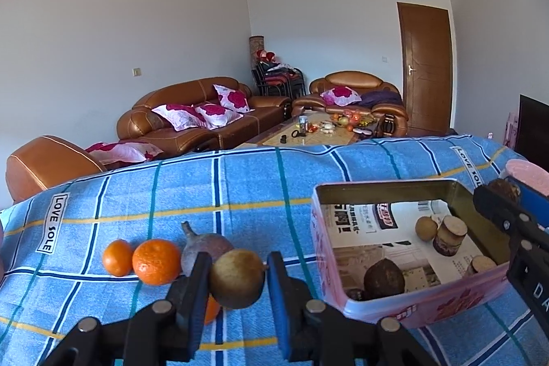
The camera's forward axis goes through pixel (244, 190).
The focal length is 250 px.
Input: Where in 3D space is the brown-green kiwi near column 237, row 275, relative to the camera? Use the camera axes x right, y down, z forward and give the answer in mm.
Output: (0, 33, 100)
